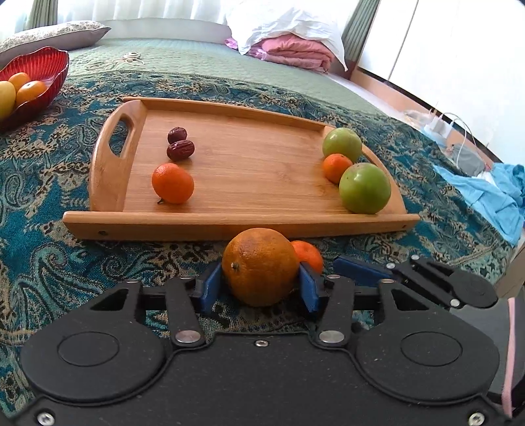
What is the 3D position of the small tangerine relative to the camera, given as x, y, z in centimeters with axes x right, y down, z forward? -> (3.6, 3.5, 17.9)
